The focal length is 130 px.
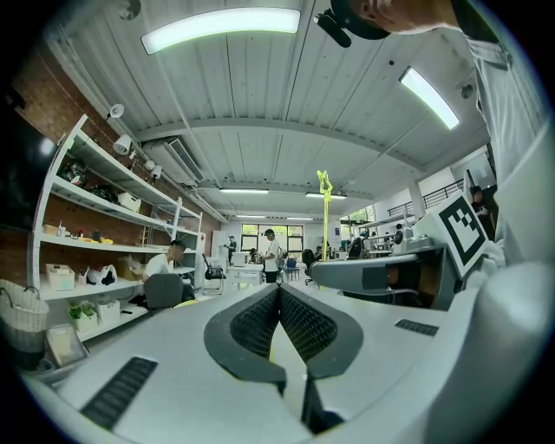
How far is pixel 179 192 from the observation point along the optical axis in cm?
315.2

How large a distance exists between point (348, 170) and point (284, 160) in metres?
1.643

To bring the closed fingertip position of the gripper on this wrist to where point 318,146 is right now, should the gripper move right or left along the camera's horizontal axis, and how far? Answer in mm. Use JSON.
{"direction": "right", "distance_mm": 784}

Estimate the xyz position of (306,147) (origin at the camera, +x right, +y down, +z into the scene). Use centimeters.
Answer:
(56.1, -141.6, 233.5)

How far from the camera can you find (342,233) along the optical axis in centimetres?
562.1

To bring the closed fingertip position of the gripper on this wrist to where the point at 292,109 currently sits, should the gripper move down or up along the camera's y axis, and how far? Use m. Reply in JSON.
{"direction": "up", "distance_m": 1.650}

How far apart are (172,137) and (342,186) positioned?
169.22 inches

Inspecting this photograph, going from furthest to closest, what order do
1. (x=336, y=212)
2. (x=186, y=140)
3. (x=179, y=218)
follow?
(x=336, y=212)
(x=179, y=218)
(x=186, y=140)

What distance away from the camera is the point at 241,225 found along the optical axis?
5751mm

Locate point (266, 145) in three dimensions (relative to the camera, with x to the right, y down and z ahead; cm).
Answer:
(-21.0, -143.7, 230.0)

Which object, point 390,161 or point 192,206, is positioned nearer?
point 390,161

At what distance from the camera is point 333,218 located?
18.494 feet

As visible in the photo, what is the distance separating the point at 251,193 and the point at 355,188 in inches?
139.56

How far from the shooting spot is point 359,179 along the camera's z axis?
3.260 m

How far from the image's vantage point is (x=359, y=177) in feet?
10.386

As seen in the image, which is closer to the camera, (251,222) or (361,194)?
(361,194)

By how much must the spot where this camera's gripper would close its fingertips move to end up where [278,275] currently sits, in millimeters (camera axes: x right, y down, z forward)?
(15, 1094, 2504)

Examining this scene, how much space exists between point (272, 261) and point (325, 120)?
267.8 centimetres

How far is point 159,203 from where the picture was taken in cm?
208.6

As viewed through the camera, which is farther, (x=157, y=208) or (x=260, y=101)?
(x=157, y=208)

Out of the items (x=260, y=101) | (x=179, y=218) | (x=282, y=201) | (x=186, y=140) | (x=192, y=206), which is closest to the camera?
(x=260, y=101)

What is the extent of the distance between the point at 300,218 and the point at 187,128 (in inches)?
196.95

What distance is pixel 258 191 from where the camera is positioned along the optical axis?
131.50 inches

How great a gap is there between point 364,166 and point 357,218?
395.0 centimetres

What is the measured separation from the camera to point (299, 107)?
151.6 centimetres

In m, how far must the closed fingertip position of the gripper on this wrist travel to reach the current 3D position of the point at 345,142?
2.459

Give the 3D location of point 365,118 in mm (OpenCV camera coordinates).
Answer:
(1369, -1595, 1508)
